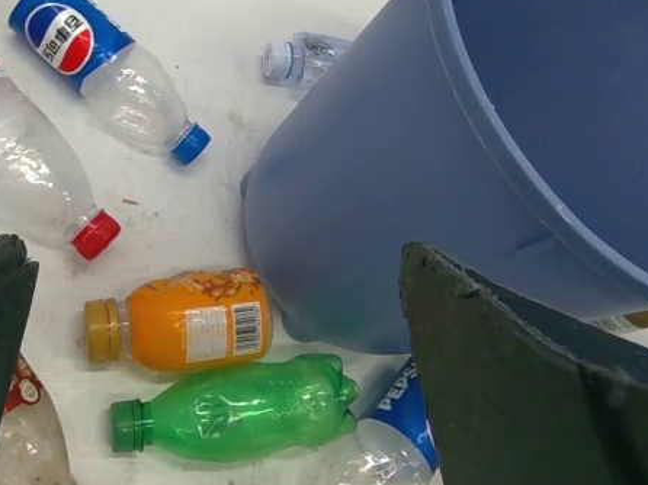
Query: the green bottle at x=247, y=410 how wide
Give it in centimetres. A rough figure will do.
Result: Approx. 6 centimetres.
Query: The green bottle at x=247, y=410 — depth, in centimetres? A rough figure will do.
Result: Approx. 40 centimetres.
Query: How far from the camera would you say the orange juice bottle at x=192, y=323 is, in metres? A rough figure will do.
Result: Approx. 0.39 metres.
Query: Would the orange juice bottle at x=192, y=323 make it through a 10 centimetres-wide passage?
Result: Yes.
